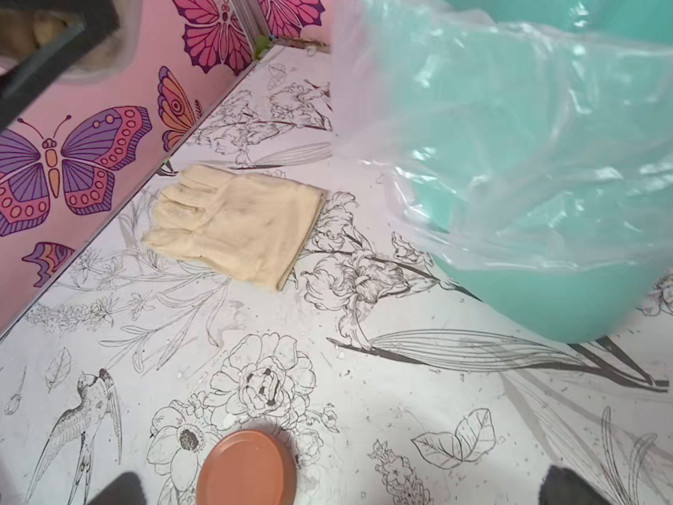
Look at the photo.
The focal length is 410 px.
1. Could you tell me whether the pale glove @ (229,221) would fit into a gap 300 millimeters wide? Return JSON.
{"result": true}
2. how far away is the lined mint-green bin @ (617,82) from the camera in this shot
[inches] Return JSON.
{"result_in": 5}
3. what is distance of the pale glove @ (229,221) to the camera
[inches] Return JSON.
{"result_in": 20}
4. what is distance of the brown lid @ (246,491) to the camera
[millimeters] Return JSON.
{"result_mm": 332}
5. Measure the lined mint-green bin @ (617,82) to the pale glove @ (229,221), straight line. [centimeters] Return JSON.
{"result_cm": 44}
